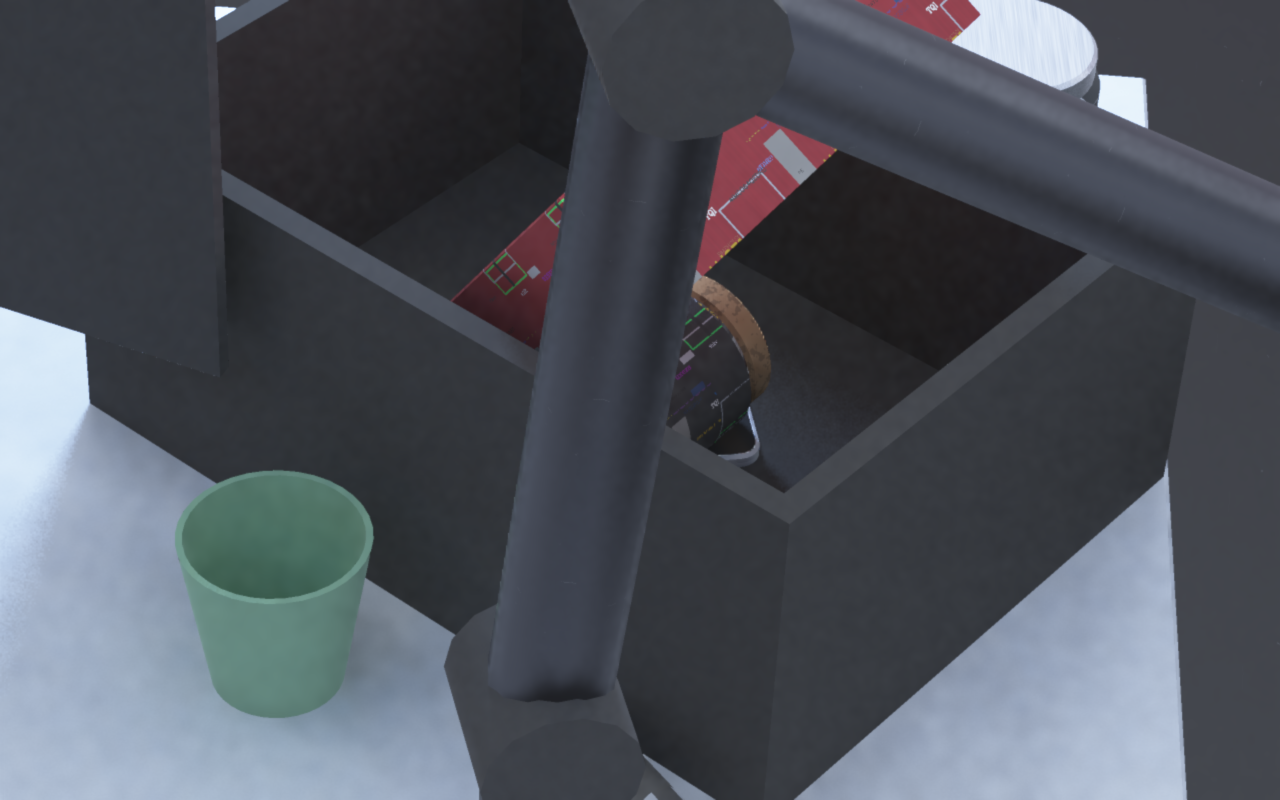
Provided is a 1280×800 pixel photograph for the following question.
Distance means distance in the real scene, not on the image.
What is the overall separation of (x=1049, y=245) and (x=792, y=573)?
0.293 metres

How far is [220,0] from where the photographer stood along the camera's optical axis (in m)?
3.102

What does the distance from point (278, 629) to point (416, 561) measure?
0.100m

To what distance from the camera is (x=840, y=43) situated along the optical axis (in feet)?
3.638

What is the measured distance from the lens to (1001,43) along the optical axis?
172.1 cm

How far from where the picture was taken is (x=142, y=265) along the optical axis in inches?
61.05

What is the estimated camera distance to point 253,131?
5.537 ft

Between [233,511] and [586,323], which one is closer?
[586,323]

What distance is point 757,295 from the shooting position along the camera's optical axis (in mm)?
1783

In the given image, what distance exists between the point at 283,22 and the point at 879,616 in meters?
0.401

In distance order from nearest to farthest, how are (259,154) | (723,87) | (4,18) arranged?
(723,87)
(4,18)
(259,154)

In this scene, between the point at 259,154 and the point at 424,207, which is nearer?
the point at 259,154

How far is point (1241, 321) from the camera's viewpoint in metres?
2.828

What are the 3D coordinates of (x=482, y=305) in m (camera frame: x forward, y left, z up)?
(1.534, 0.066, 0.040)

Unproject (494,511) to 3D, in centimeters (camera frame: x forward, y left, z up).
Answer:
(153.2, 6.1, -4.7)

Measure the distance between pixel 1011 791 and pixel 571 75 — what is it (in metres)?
0.468

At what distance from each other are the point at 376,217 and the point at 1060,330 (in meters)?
0.413

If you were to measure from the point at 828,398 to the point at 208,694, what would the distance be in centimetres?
34.2

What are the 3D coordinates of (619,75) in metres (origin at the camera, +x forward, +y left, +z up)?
(1.081, 0.006, 0.096)

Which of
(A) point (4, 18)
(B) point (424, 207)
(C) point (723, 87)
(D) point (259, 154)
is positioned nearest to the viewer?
(C) point (723, 87)

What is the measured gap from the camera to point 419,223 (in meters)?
1.815

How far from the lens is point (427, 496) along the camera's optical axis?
5.115ft
